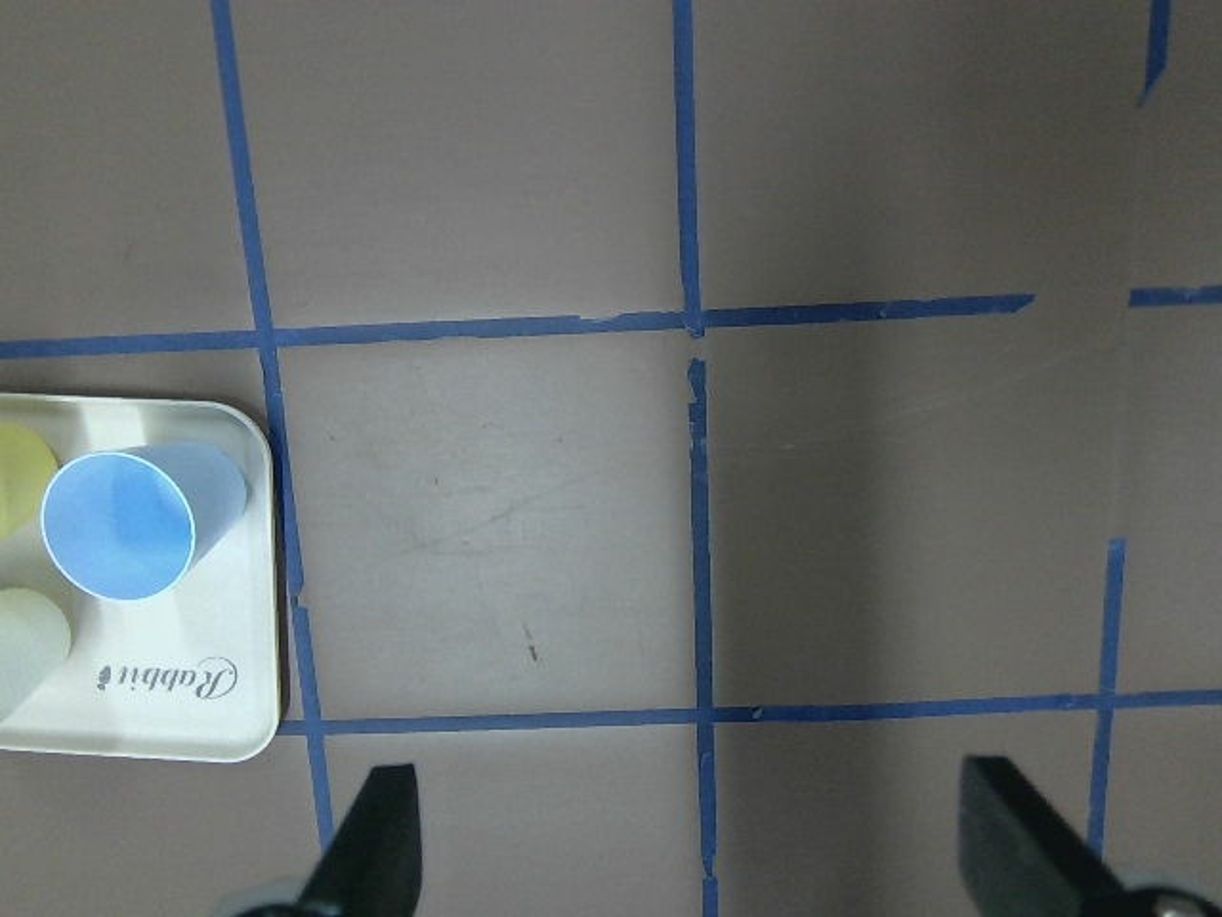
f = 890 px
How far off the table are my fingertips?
approx. 35.1 centimeters

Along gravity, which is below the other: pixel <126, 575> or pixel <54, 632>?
pixel <54, 632>

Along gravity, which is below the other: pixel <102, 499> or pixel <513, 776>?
pixel <513, 776>

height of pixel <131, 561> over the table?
approx. 5.3 centimeters

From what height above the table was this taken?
approx. 49.6 centimeters

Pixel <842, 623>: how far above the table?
approx. 0.0 centimeters

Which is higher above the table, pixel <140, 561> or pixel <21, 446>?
pixel <140, 561>

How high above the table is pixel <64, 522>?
approx. 7.4 centimeters

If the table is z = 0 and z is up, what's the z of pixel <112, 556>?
approx. 5.7 centimeters

